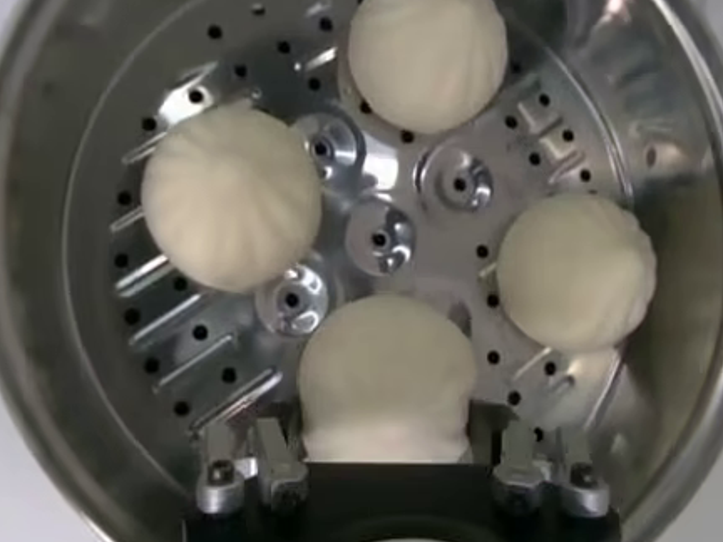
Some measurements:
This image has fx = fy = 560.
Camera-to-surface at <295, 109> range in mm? 264
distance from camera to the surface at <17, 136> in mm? 178
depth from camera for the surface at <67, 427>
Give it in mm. 174
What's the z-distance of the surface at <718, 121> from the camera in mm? 237
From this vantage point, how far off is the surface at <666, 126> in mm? 261
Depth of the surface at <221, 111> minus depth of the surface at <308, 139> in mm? -36
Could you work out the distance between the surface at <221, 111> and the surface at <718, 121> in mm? 209
